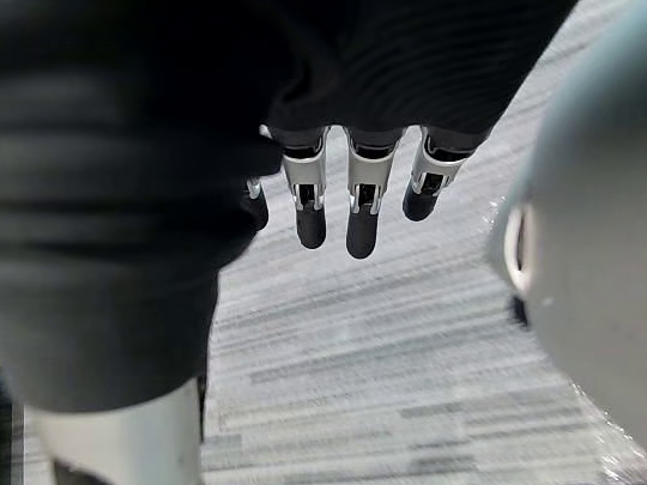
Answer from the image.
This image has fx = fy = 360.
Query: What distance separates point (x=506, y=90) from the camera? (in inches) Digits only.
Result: 2.6
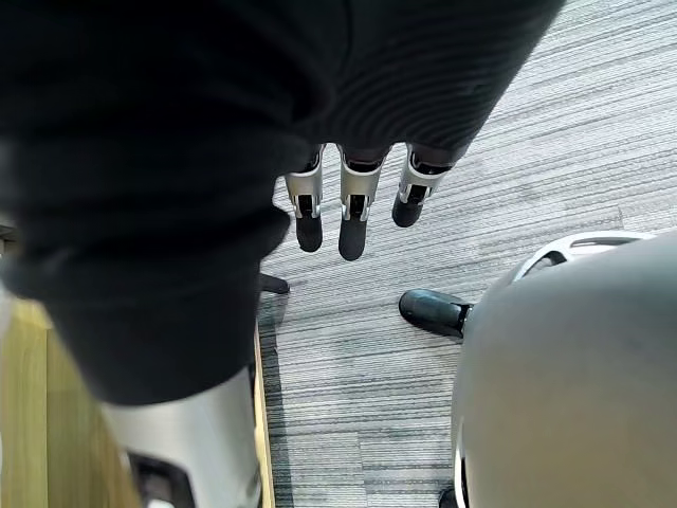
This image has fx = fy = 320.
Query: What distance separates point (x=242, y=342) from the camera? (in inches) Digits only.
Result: 2.3
